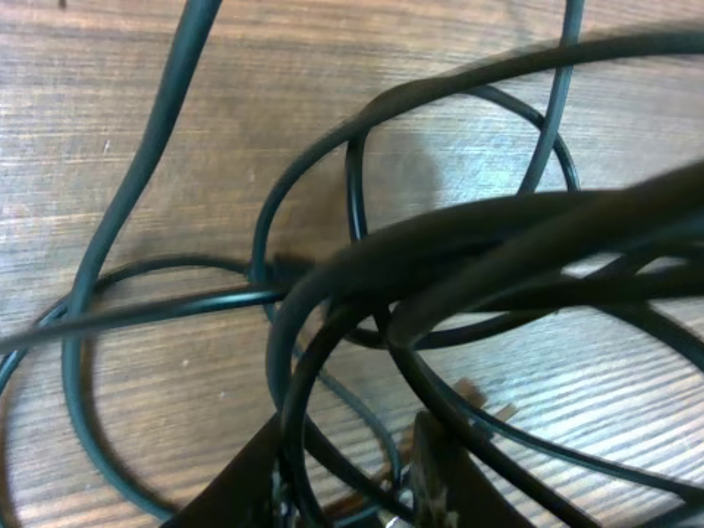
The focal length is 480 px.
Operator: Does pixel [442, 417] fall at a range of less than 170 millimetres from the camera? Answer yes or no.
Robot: yes
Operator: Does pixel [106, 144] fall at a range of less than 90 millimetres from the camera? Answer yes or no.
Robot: no
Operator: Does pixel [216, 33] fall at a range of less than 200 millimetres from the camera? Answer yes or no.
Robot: yes
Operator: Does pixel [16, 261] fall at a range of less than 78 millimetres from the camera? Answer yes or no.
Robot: no
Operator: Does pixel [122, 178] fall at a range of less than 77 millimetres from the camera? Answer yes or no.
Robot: no
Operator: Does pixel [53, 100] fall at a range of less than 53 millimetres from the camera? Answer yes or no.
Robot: no
